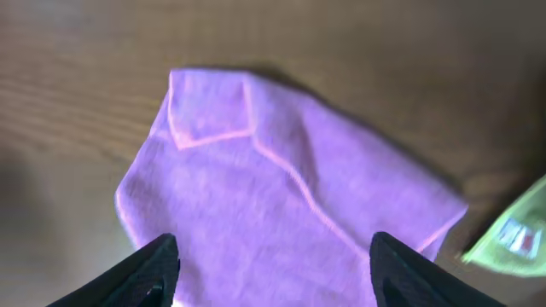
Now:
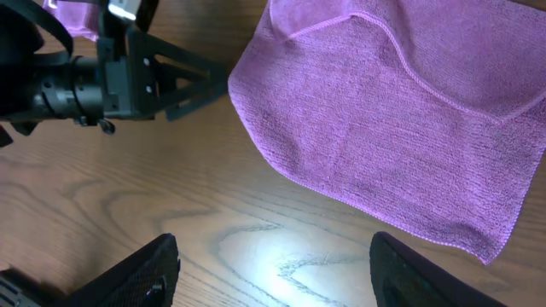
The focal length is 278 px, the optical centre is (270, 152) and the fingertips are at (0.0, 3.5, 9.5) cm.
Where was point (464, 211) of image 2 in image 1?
out of view
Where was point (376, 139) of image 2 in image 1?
[283, 269]
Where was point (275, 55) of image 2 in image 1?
[173, 163]
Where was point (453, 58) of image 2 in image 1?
[352, 195]
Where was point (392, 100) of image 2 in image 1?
[297, 229]
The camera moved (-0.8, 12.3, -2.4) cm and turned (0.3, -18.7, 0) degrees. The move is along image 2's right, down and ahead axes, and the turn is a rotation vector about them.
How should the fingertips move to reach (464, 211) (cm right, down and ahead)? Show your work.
Same point in image 1: out of view, so can't triangulate
Depth by eye ≈ 23.0 cm
Right of the camera ≈ 16.3 cm
Down from the camera ≈ 4.9 cm
From the fingertips = (right, down, depth) - fingertips = (16.3, 4.9, 23.0) - (0.0, 3.5, 9.5) = (16.3, 1.4, 13.5) cm
Between the fingers? no
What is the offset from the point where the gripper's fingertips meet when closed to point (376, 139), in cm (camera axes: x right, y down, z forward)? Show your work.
Same point in image 1: (283, 269)
Lens distortion: small
Without the rotation = (283, 269) rotated by (-0.3, 18.7, 0) degrees = (379, 279)
Shift in y = 279 - 139 = 140 px
Pixels from centre = 279 - 152 = 127 px
Depth = (focal length × move down - pixels from centre × move ahead) / shift = (278 × 12.3 - 127 × (-2.4)) / 140 = (3419.4 - (-304.8)) / 140 = 3724.2 / 140 = 26.6 cm
Right of the camera = (x - centre x) × depth / focal length = (376 - 270) × 26.6 / 278 = 10.1 cm
Down from the camera = (y - centre y) × depth / focal length = (139 - 152) × 26.6 / 278 = -1.2 cm
From the fingertips = (right, down, depth) - fingertips = (10.1, -1.2, 26.6) - (0.0, 3.5, 9.5) = (10.1, -4.7, 17.1) cm
Between the fingers? no
